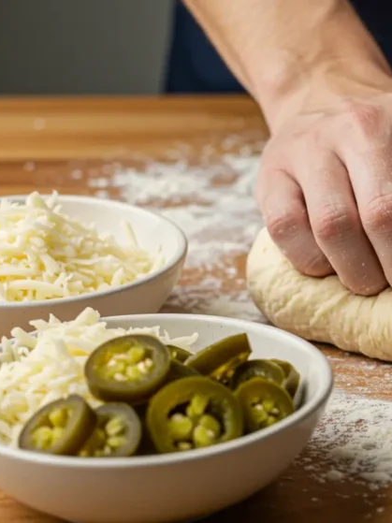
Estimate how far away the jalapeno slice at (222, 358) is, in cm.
62.8
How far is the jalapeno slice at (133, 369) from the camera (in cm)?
60.5
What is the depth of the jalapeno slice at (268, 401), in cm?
61.2
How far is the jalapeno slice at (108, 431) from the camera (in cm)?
59.1
